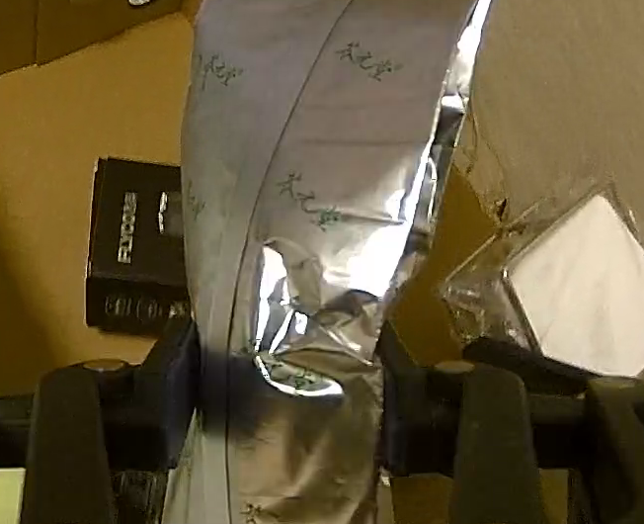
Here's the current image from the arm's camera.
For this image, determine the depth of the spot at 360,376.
approximately 5.1 inches
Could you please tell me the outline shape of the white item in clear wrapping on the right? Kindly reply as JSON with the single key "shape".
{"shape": "rectangular"}
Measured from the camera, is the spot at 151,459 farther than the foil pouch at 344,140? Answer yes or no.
no
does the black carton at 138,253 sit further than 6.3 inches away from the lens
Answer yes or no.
yes
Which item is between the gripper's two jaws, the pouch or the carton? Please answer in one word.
Pouch
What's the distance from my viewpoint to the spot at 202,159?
approximately 5.6 inches
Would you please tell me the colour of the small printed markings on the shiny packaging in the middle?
Dark green
